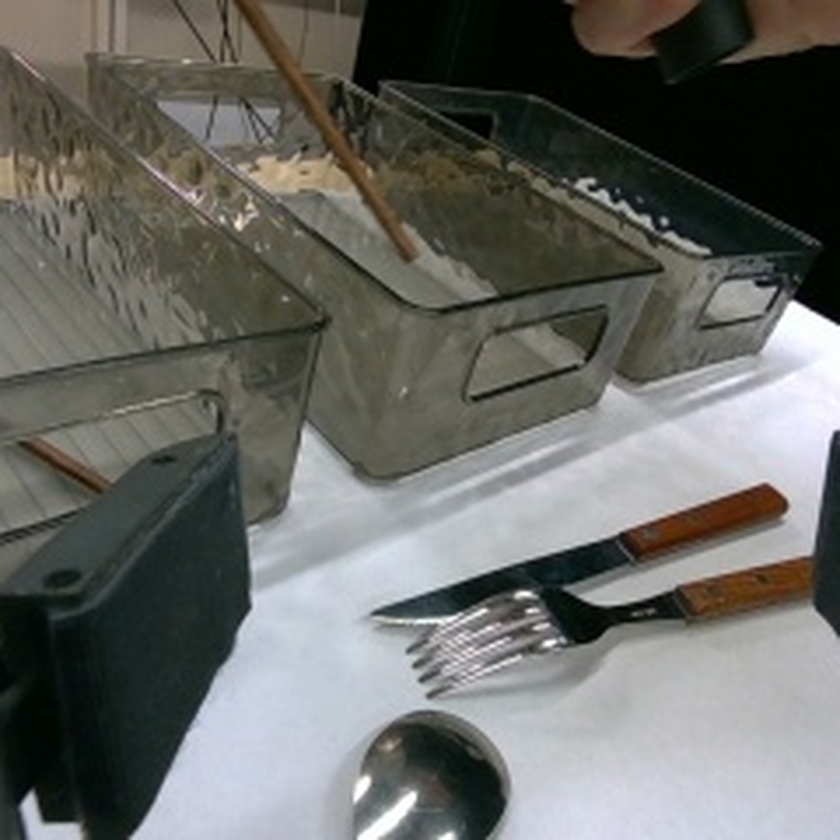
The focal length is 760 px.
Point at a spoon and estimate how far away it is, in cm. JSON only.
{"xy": [432, 775], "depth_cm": 19.6}
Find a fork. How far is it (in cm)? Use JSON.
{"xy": [530, 621], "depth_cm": 23.2}
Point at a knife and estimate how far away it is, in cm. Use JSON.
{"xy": [628, 551], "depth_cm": 28.7}
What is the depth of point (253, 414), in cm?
21.9
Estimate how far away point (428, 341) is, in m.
0.252
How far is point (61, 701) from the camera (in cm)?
6.3
